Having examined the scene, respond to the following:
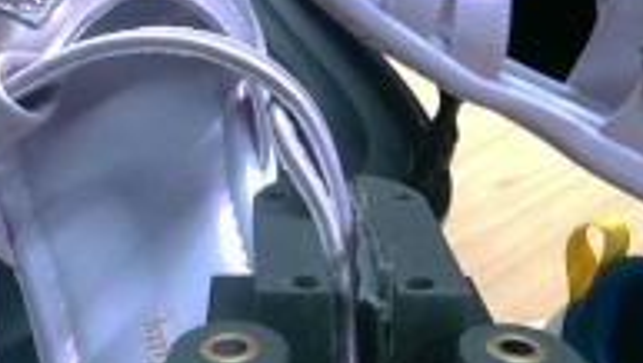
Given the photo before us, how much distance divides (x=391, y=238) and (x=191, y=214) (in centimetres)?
5.6

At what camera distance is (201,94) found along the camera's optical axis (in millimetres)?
149

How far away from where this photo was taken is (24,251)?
0.138 m

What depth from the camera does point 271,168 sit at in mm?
147

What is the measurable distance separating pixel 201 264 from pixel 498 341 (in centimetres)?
7.1

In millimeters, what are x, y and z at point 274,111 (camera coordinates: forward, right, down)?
(146, -10, -14)

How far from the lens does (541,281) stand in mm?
449

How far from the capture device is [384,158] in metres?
0.335

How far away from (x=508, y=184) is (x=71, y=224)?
432mm

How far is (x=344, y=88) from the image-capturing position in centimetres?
34.4

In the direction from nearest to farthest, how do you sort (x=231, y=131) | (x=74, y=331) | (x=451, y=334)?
(x=451, y=334)
(x=74, y=331)
(x=231, y=131)

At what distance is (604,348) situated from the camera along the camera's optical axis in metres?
0.289

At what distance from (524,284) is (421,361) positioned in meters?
0.377

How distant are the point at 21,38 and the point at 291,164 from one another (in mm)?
53

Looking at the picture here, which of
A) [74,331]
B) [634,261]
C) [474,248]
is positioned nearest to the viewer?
[74,331]

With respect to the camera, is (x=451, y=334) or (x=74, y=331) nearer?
(x=451, y=334)

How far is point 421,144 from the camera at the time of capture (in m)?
0.340

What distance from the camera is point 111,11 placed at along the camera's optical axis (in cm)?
13.6

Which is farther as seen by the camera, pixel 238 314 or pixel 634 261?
pixel 634 261

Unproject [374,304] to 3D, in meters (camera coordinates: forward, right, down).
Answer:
(0.091, 0.007, 0.016)

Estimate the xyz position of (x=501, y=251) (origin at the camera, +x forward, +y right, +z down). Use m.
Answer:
(0.468, 0.115, 0.046)

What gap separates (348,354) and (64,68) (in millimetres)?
63
